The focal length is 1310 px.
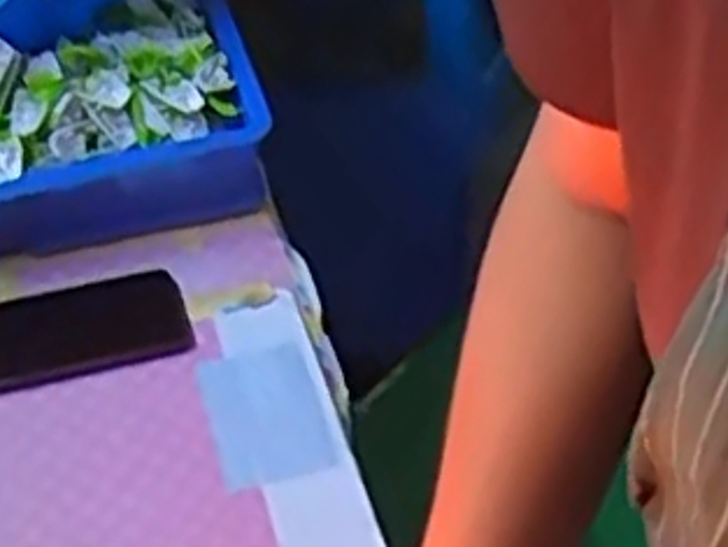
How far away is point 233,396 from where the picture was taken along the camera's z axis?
0.832 meters

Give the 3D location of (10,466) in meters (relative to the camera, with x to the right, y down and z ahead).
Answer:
(-0.214, 0.117, 0.789)

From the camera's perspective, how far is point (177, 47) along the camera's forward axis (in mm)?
964

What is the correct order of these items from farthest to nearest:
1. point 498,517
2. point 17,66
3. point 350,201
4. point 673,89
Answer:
point 350,201, point 17,66, point 498,517, point 673,89

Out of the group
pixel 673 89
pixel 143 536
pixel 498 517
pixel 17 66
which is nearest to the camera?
pixel 673 89

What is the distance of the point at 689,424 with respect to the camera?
1.080 ft

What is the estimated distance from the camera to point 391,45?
2.050 meters

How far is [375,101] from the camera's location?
2019 mm

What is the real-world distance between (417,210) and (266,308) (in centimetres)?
116.7

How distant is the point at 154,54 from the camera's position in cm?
95.2

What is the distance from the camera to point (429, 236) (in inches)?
80.93

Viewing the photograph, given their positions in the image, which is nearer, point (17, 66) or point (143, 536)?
point (143, 536)

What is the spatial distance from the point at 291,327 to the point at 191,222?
13.2 centimetres

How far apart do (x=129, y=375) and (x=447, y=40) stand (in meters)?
1.393

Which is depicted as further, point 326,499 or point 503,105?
point 503,105

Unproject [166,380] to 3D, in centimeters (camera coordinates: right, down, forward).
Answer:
(-12.8, 6.9, 84.6)

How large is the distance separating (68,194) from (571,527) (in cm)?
52.0

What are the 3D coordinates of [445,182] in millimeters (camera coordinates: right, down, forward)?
(129, -144, 2086)

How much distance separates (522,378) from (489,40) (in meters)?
1.772

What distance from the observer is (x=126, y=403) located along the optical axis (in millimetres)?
832

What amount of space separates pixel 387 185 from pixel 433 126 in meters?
0.139

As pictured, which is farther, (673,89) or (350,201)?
(350,201)

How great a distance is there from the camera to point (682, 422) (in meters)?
0.334
